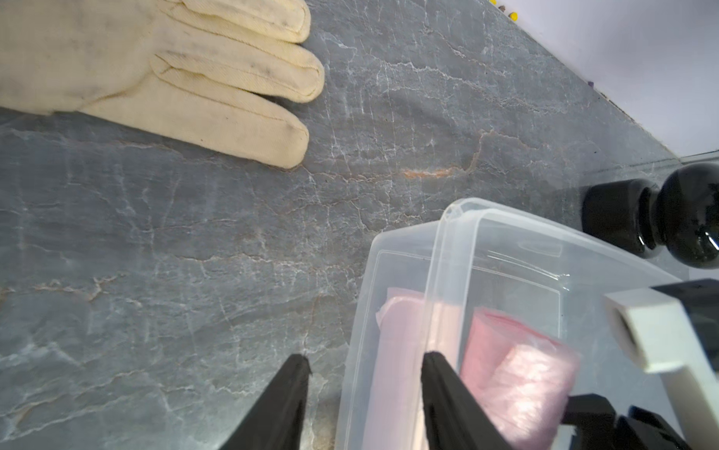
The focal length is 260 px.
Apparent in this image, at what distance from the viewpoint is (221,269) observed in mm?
147

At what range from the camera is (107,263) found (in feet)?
0.41

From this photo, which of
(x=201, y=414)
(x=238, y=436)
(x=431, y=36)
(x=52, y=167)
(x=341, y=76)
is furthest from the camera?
(x=431, y=36)

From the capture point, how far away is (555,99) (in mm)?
313

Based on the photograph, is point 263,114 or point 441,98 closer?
point 263,114

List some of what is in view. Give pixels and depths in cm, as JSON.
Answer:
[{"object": "cream glove", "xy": [145, 70], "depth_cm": 12.7}]

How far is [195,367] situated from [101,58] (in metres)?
0.15

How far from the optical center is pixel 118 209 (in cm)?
12.8

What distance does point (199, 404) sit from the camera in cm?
14.1

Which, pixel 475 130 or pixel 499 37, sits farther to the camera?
pixel 499 37

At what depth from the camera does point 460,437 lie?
63mm

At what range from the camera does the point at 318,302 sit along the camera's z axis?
0.17 meters

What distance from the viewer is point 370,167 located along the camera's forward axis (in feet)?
0.63

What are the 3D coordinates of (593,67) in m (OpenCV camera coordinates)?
(0.329, -0.208, 0.363)

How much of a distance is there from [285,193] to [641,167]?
1.866 feet

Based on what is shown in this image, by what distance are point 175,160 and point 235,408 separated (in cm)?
13.3

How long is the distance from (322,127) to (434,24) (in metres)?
0.15

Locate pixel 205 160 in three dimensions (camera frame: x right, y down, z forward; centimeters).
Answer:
(-8.6, -3.4, 14.5)
